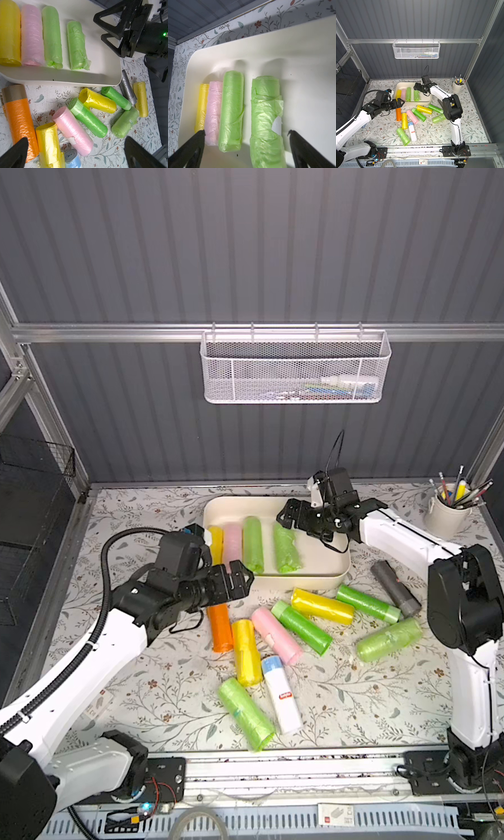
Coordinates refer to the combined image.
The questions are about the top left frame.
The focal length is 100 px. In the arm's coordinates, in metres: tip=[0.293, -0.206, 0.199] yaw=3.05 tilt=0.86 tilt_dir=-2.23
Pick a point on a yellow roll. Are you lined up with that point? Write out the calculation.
Yellow roll: at (8, 33)
Going straight down, the gripper lands at: (37, 122)
Offset right in the image ≈ -0.080 m
Offset up in the image ≈ 0.173 m
Image right, in the arm's axes = (cos(yaw), sin(yaw)) = (cos(3.05), sin(3.05)) = (-0.996, 0.091)
Image up, in the arm's axes = (-sin(yaw), cos(yaw)) = (-0.091, -0.996)
Move = offset right · image right + offset up · image up = -0.080 · (-0.996, 0.091) + 0.173 · (-0.091, -0.996) = (0.064, -0.180) m
Goal = tip + move = (0.293, -0.206) + (0.064, -0.180) = (0.357, -0.386) m
Distance to move = √(0.064² + (-0.180)²) = 0.191 m
Lined up (within 0.02 m)? 0.191 ≥ 0.02, so no
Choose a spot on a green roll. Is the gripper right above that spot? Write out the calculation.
Green roll: at (51, 35)
Going straight down, the gripper lands at: (37, 122)
Offset right in the image ≈ 0.007 m
Offset up in the image ≈ 0.199 m
Image right, in the arm's axes = (cos(yaw), sin(yaw)) = (cos(3.05), sin(3.05)) = (-0.996, 0.091)
Image up, in the arm's axes = (-sin(yaw), cos(yaw)) = (-0.091, -0.996)
Move = offset right · image right + offset up · image up = 0.007 · (-0.996, 0.091) + 0.199 · (-0.091, -0.996) = (-0.025, -0.198) m
Goal = tip + move = (0.293, -0.206) + (-0.025, -0.198) = (0.268, -0.404) m
Distance to move = √((-0.025)² + (-0.198)²) = 0.200 m
Lined up (within 0.02 m)? 0.200 ≥ 0.02, so no
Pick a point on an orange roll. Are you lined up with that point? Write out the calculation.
Orange roll: at (19, 120)
Going straight down, the gripper lands at: (37, 122)
Offset right in the image ≈ -0.042 m
Offset up in the image ≈ 0.011 m
Image right, in the arm's axes = (cos(yaw), sin(yaw)) = (cos(3.05), sin(3.05)) = (-0.996, 0.091)
Image up, in the arm's axes = (-sin(yaw), cos(yaw)) = (-0.091, -0.996)
Move = offset right · image right + offset up · image up = -0.042 · (-0.996, 0.091) + 0.011 · (-0.091, -0.996) = (0.041, -0.015) m
Goal = tip + move = (0.293, -0.206) + (0.041, -0.015) = (0.334, -0.221) m
Distance to move = √(0.041² + (-0.015)²) = 0.044 m
Lined up (within 0.02 m)? 0.044 ≥ 0.02, so no
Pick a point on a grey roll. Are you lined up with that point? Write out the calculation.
Grey roll: at (126, 88)
Going straight down, the gripper lands at: (37, 122)
Offset right in the image ≈ 0.350 m
Offset up in the image ≈ 0.113 m
Image right, in the arm's axes = (cos(yaw), sin(yaw)) = (cos(3.05), sin(3.05)) = (-0.996, 0.091)
Image up, in the arm's axes = (-sin(yaw), cos(yaw)) = (-0.091, -0.996)
Move = offset right · image right + offset up · image up = 0.350 · (-0.996, 0.091) + 0.113 · (-0.091, -0.996) = (-0.359, -0.081) m
Goal = tip + move = (0.293, -0.206) + (-0.359, -0.081) = (-0.066, -0.287) m
Distance to move = √((-0.359)² + (-0.081)²) = 0.368 m
Lined up (within 0.02 m)? 0.368 ≥ 0.02, so no
